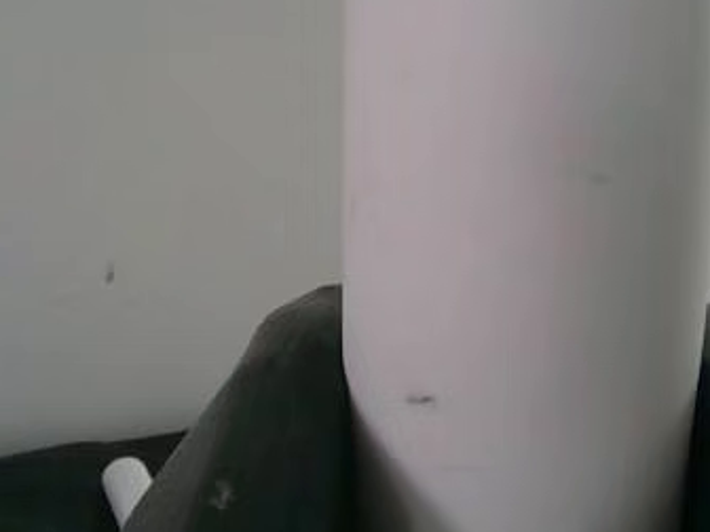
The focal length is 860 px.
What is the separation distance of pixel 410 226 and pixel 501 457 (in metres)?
0.019

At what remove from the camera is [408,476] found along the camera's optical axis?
2.66 inches

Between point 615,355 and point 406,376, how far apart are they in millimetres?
16

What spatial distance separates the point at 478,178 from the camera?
63mm

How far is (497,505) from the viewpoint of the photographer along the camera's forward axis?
0.065 metres

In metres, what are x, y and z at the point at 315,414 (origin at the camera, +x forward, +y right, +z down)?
(0.068, -0.003, 0.012)

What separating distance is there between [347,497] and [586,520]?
0.019m

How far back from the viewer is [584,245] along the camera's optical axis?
0.062 metres

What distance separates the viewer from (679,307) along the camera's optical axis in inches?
2.57

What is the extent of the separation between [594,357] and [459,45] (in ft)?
0.083

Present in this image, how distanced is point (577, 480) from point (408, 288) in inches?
0.78

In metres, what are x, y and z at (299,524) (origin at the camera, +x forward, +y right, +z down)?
(0.059, -0.004, 0.018)

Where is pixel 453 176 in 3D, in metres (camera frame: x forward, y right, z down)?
(0.064, 0.007, -0.007)

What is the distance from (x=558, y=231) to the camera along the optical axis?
0.203 ft

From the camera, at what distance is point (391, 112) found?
0.219ft

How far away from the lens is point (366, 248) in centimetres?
6.9

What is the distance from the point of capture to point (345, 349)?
73 millimetres

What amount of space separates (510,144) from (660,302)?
17 millimetres
